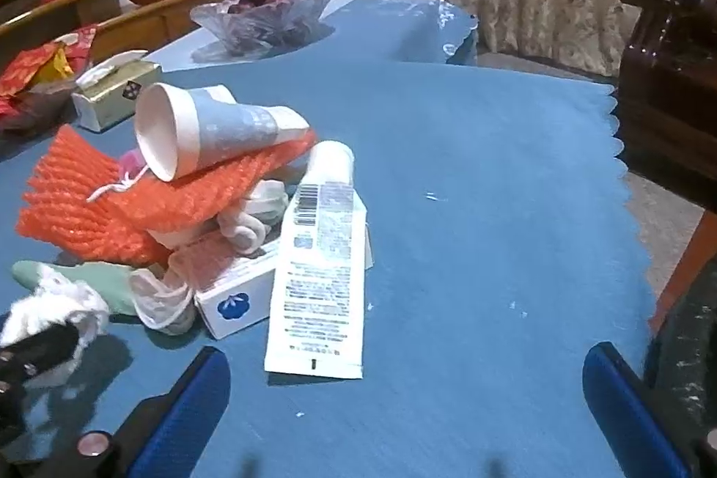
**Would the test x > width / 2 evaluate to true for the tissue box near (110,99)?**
no

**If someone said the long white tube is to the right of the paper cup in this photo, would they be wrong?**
no

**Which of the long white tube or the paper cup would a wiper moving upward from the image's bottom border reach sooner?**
the long white tube

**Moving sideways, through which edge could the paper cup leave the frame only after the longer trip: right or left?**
right

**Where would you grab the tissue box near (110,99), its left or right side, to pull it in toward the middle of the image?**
right

